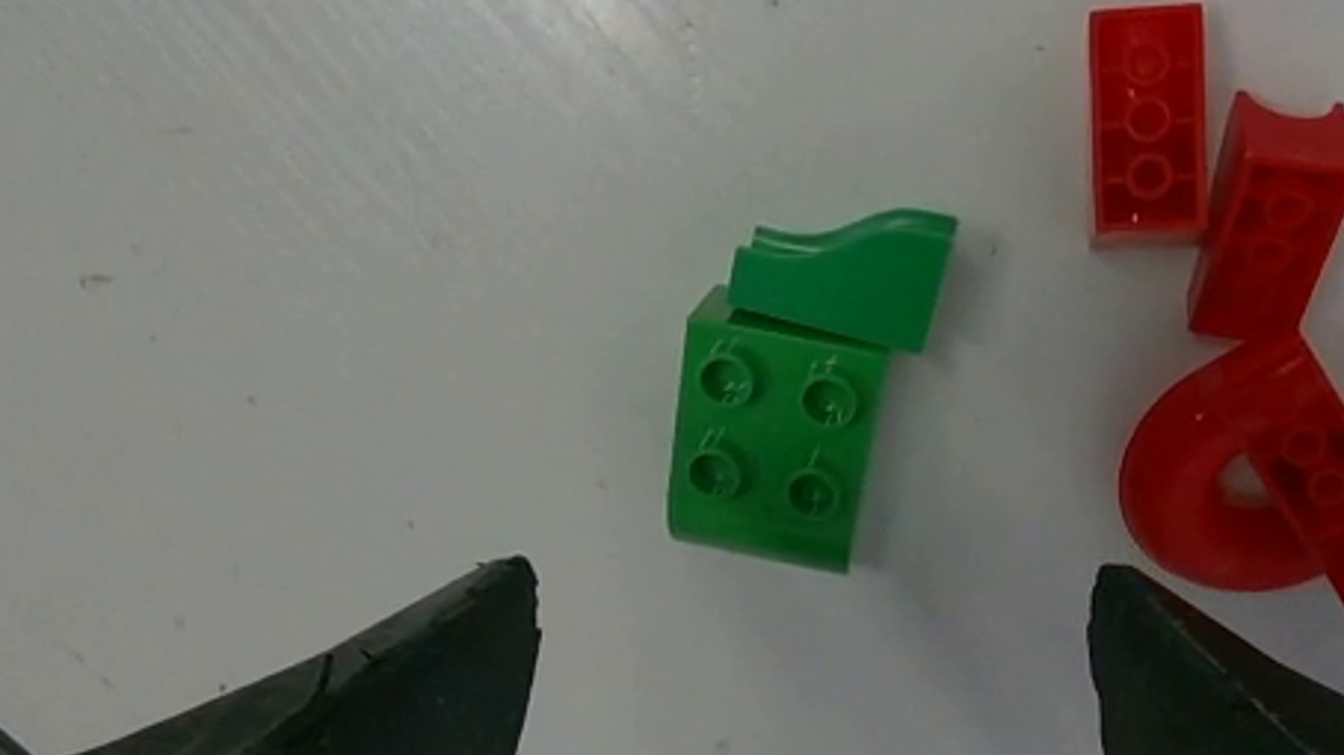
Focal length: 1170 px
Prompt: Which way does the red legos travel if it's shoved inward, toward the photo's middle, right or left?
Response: Left

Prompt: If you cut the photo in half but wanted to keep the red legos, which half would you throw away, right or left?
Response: Left

